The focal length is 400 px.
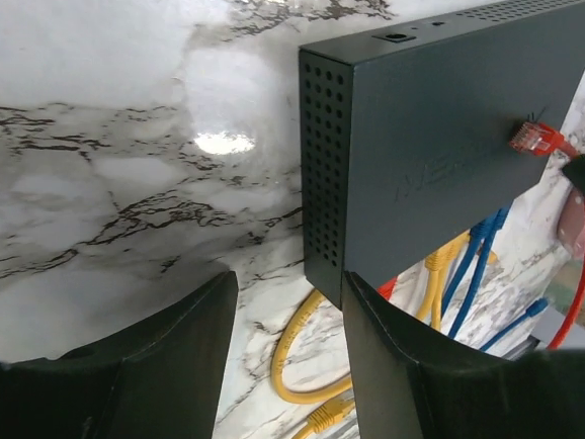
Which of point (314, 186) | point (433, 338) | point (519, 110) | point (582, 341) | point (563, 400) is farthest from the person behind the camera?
point (582, 341)

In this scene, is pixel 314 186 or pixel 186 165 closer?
pixel 186 165

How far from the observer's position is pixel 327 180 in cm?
13.6

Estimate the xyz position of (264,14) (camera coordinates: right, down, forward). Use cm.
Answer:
(-0.8, -5.6, 11.0)

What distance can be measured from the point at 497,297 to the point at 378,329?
1.217 feet

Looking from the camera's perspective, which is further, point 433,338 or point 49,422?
point 433,338

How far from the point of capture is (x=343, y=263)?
0.482 ft

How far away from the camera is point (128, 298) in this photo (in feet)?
0.422

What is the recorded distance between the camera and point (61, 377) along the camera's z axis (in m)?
0.046

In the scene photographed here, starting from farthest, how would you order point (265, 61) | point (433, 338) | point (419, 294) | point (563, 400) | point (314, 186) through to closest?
point (419, 294)
point (314, 186)
point (265, 61)
point (433, 338)
point (563, 400)

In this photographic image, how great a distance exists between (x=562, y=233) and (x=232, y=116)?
0.409 m

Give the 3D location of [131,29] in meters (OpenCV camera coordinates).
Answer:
(-0.037, -0.044, 0.093)

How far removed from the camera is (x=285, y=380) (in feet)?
0.719

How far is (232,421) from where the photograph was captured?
20.6 centimetres

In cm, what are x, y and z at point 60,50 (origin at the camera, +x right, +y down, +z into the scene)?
(-5.0, -3.7, 8.6)

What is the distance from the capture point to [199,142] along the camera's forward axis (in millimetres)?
117

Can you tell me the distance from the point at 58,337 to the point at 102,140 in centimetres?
6.4

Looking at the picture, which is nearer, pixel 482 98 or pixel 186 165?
pixel 186 165

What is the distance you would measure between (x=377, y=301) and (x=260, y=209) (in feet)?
0.187

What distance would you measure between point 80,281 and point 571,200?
418 millimetres

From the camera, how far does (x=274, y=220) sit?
152mm

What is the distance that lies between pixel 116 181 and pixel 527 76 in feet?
0.534

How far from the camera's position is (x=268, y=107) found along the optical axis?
125 mm
